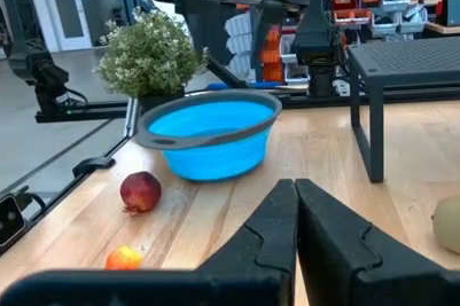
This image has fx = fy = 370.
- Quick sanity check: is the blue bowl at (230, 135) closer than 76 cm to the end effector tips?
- Yes.
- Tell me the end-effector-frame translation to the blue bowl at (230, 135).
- Left by 4.2 cm, then down by 10.4 cm, then forward by 31.0 cm.
